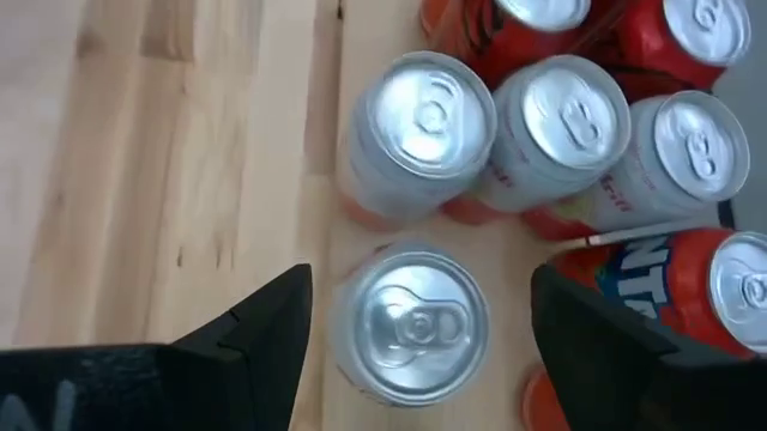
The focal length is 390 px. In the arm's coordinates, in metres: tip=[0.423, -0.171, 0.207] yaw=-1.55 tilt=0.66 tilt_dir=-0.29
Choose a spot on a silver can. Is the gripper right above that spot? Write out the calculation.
Silver can: pixel (409, 320)
Where the gripper would land: (392, 292)
Gap right in the image ~ 0.006 m
Gap up in the image ~ -0.010 m
Image right, in the arm's axes = (cos(yaw), sin(yaw)) = (cos(-1.55), sin(-1.55)) = (0.021, -1.000)
Image up, in the arm's axes = (-sin(yaw), cos(yaw)) = (1.000, 0.021)
Move = gap right * image right + gap up * image up = 0.006 * (0.021, -1.000) + (-0.010) * (1.000, 0.021) = (-0.010, -0.006) m
Goal = tip + move = (0.423, -0.171) + (-0.010, -0.006) = (0.413, -0.177) m
Length of the move = sqrt((-0.010)**2 + (-0.006)**2) = 0.012 m
Lined up (within 0.02 m)? 0.012 < 0.02, so yes
